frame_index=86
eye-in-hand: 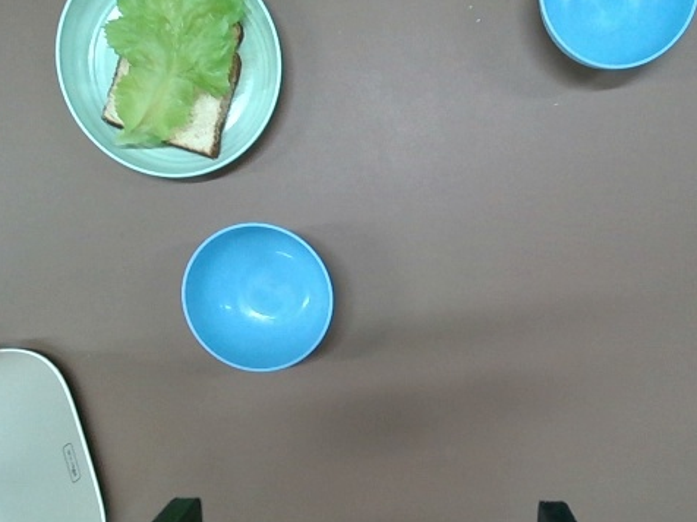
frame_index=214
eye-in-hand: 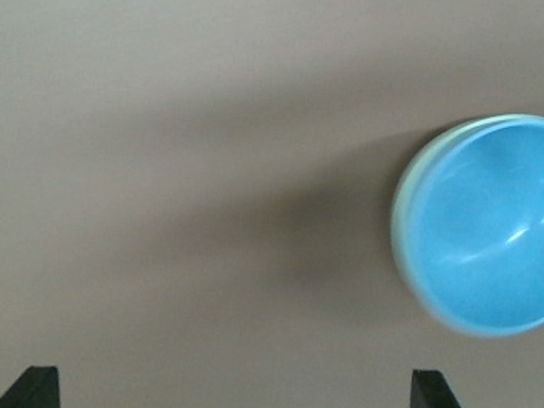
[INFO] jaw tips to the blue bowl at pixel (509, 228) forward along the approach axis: 257 millimeters.
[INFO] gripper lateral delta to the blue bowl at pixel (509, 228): Right by 176 millimeters.
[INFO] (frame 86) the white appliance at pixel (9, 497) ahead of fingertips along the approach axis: 285 millimeters.
